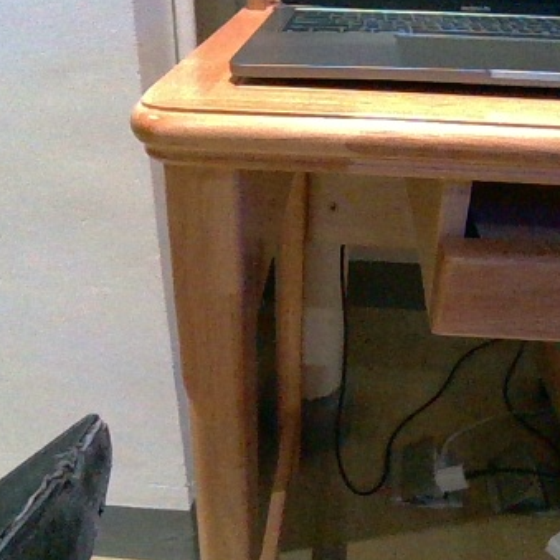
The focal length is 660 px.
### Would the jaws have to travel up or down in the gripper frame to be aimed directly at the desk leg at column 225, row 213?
Down.

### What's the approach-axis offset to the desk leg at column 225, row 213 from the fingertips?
Around 22.4 cm.

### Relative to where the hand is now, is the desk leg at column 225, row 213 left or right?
Left.

